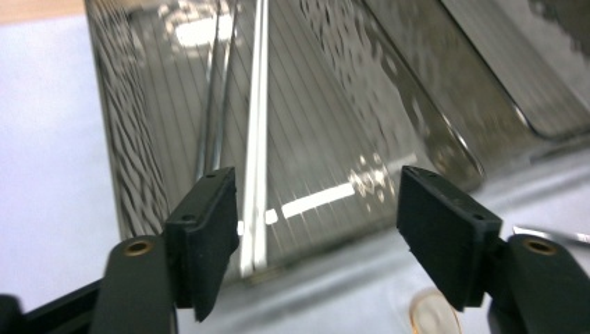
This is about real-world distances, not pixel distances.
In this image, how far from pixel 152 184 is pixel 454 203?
0.507 feet

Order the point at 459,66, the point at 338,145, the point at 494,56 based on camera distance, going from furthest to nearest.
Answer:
the point at 494,56 → the point at 338,145 → the point at 459,66

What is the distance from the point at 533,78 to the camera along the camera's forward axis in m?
0.264

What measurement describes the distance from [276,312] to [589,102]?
0.303 metres

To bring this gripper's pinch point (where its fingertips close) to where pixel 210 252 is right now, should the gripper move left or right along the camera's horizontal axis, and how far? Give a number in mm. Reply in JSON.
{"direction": "left", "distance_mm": 30}

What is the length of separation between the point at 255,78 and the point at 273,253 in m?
0.132

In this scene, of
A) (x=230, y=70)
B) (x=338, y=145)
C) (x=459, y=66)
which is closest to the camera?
(x=459, y=66)

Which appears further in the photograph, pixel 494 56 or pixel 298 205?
pixel 494 56

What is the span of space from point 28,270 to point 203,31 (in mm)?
212

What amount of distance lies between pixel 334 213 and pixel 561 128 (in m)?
0.204

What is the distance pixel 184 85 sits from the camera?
9.27 inches

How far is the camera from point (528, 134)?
5.91 inches

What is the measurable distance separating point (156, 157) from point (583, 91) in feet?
1.128

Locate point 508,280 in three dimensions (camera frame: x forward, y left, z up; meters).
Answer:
(0.061, -0.043, -0.023)

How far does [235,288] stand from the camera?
0.176m

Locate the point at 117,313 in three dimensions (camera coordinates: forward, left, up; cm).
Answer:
(4.9, 2.9, -2.4)

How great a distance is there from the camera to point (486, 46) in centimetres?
27.7

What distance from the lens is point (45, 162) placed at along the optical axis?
20.5 cm

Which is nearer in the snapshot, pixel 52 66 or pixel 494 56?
pixel 52 66

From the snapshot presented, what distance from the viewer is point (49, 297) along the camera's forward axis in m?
0.170

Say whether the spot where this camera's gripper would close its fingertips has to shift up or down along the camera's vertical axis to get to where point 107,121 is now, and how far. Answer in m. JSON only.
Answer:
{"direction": "up", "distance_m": 0.028}

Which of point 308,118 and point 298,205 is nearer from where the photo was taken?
point 298,205

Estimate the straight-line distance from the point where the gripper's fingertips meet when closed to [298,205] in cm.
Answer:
9.0

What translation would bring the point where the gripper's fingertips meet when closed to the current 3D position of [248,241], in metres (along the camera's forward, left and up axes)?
(0.068, 0.038, -0.037)

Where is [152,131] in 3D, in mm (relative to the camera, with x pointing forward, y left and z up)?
(216, 102, 26)

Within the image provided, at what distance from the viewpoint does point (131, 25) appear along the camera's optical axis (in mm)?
259

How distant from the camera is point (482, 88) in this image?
168 mm
